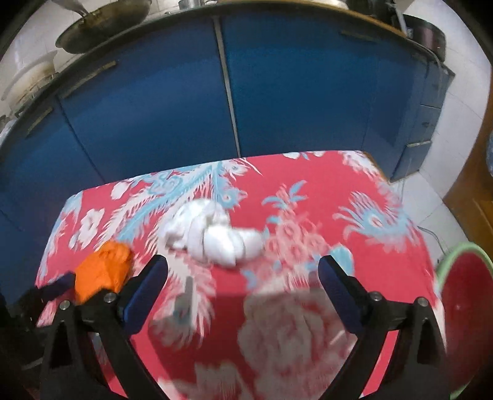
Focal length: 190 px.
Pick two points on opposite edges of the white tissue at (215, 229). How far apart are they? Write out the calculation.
Real size ≈ 4.8 cm
Edges: (200, 262), (225, 210)
Size in pixels = √((225 − 200)² + (262 − 210)²) = 58 px
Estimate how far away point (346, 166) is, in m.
0.212
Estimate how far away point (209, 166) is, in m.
0.243
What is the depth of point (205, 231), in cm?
13.9
